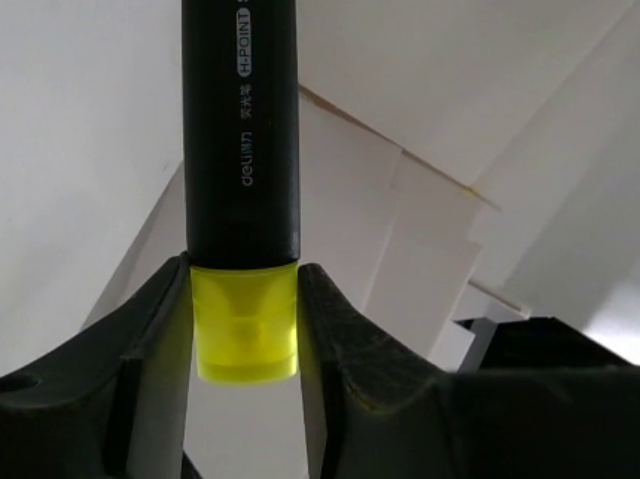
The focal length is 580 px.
Estimate the camera's range to point (x=597, y=286). A rough figure will do.

about 117 centimetres

Between point (x=273, y=281) and point (x=357, y=241), what's closest to the camera?

point (x=273, y=281)

Less than 40 centimetres from the camera: is that where point (x=393, y=78) is?

no

Point (x=597, y=286) and point (x=273, y=281): distance? A rough figure will do.

about 117 centimetres

For this image, determine the depth of point (x=244, y=229). A rough figure will do.

about 13 centimetres

Point (x=567, y=143) is how far from the camera? A rough figure will do.

about 78 centimetres

